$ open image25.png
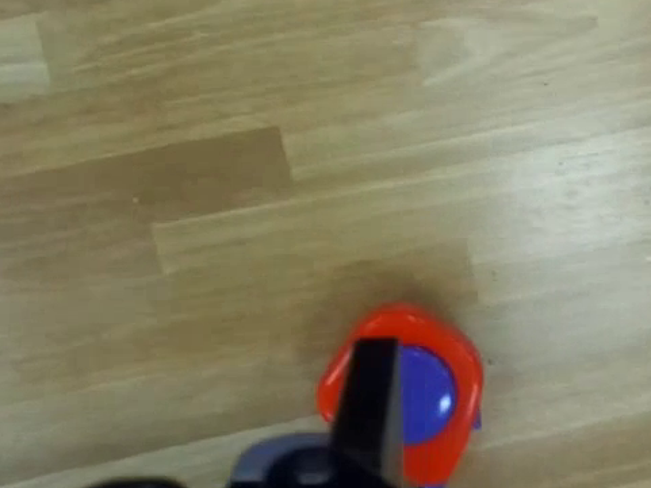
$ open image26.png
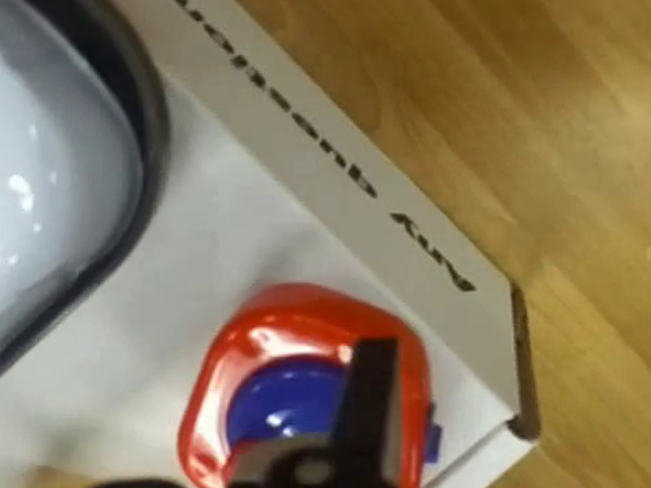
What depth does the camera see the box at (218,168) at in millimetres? 233 mm
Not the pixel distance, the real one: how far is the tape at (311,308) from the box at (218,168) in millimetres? 38 mm
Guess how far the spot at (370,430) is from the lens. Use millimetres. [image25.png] 127 mm
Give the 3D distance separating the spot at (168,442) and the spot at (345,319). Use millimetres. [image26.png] 62 mm
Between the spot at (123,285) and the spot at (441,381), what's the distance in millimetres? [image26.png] 79 mm
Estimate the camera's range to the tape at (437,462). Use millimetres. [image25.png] 348 mm
